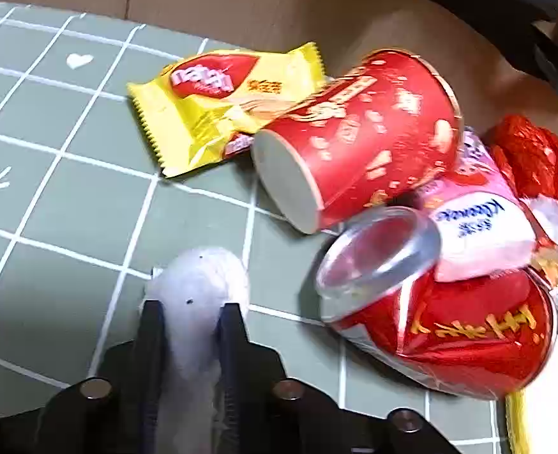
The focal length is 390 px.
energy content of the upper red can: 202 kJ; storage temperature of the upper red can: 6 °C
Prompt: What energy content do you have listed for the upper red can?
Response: The upper red can is listed at 202 kJ.

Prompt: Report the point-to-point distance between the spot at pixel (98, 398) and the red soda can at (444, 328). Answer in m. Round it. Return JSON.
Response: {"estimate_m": 0.11}

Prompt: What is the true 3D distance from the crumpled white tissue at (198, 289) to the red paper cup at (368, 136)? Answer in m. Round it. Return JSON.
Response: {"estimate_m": 0.09}

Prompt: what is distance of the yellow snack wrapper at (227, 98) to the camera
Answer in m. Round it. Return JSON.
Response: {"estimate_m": 0.18}

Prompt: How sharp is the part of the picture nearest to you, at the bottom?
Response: It's blurry, with the dark gripper parts and the whitish thing between them out of focus.

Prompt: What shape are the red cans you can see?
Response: Cylindrical

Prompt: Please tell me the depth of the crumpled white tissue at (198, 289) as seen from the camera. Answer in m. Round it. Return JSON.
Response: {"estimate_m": 0.12}

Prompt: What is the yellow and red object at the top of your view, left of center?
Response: A small snack or candy wrapper

